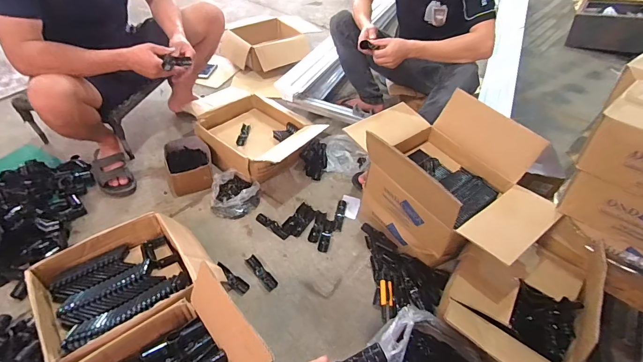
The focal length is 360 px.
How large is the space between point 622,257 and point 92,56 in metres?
1.474

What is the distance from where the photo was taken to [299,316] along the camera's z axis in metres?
0.940

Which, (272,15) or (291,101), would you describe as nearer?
(291,101)

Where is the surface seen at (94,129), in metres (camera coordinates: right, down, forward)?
(-0.719, -0.164, 1.128)

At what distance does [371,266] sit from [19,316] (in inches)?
36.69

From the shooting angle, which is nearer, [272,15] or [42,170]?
[42,170]

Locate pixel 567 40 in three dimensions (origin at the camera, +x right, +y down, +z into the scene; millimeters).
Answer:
(1545, -881, 2231)

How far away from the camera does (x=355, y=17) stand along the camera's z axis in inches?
52.34

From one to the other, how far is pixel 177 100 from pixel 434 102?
1.046m

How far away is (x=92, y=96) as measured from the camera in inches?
42.14

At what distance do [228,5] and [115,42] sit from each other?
1359mm

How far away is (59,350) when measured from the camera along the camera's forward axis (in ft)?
2.536

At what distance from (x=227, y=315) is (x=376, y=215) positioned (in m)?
0.571

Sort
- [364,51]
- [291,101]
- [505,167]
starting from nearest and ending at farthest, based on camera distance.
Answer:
[505,167]
[364,51]
[291,101]

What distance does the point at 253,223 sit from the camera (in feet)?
3.793

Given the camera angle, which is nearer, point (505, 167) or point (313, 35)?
point (505, 167)

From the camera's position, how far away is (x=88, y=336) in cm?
82.3

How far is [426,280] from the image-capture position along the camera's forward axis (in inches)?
40.02

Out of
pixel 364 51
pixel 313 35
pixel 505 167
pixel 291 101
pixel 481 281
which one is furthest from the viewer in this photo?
pixel 313 35

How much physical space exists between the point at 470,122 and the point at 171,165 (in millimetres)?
998

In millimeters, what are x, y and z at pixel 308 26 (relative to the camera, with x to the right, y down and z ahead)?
(-80, -926, 2124)

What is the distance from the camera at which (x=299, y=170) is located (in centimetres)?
133.6

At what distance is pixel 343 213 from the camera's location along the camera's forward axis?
3.963 ft
